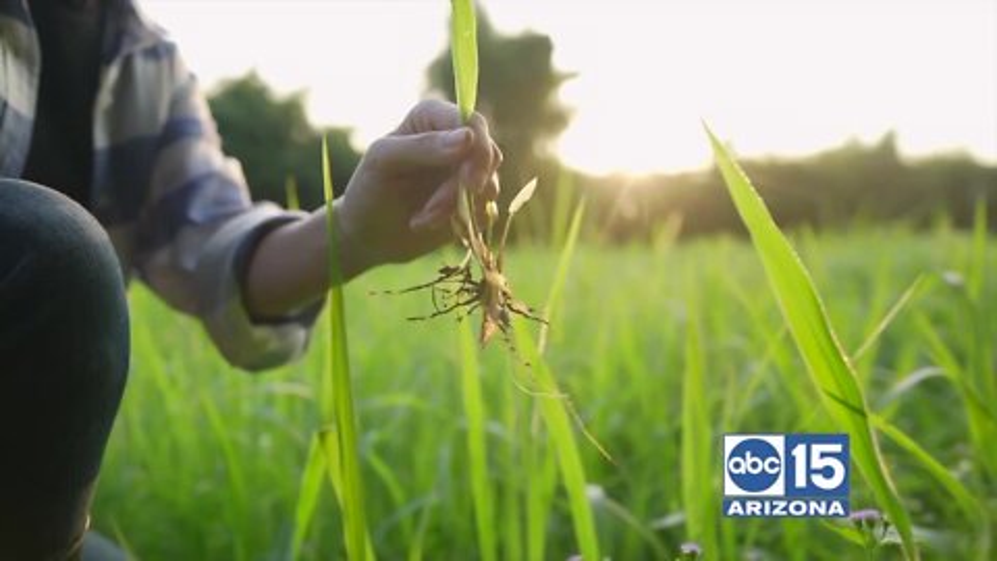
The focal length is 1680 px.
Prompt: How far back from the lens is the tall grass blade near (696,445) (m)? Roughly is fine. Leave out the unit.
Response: 1.4

